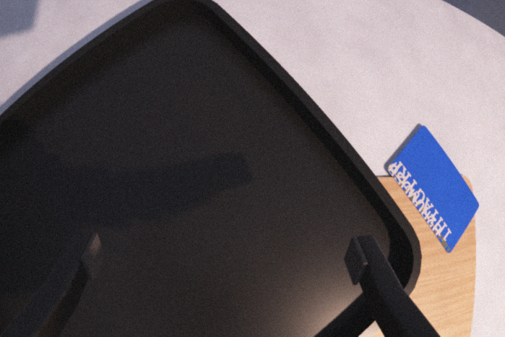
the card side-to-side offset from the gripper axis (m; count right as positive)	+0.155
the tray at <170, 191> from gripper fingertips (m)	0.076
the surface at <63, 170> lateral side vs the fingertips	left
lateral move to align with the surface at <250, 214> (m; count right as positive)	+0.015
